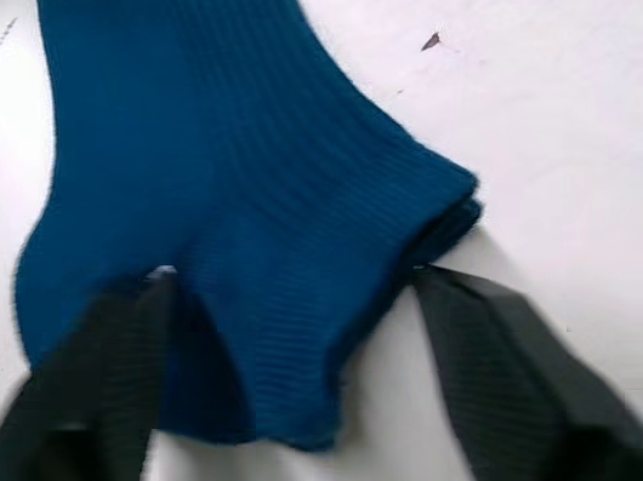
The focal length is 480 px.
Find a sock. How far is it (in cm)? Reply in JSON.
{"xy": [222, 155], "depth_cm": 11.8}
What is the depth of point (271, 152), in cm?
11.5
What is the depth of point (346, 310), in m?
0.095
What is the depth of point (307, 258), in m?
0.101
